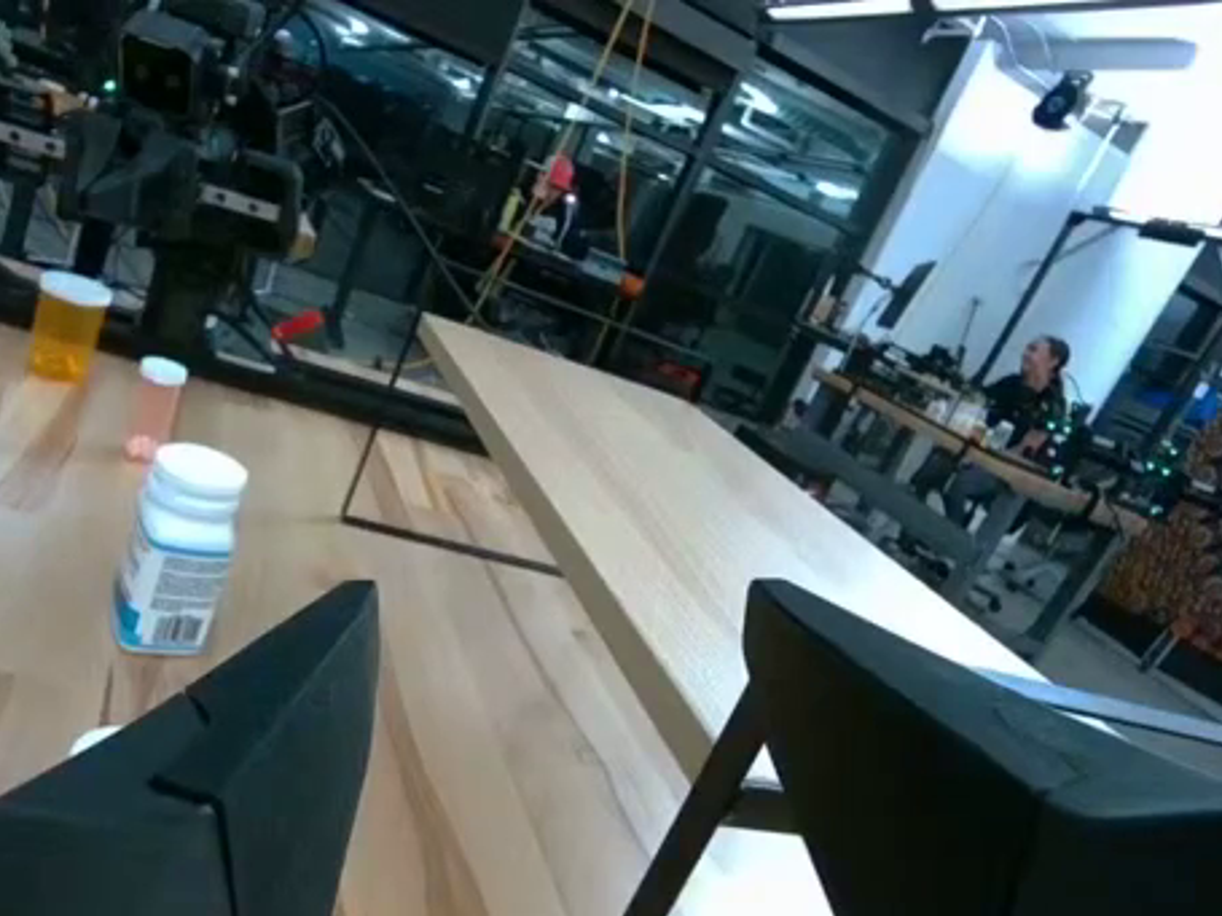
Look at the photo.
1. Moving sideways, through which edge could the white bottle at pixel (170, 581) leave the frame after the shorter trip: right or left?
Options: left | right
left
2. If the image were cropped to keep only x >= width / 2, would the white bottle at pixel (170, 581) be cut out?
Options: no | yes
yes
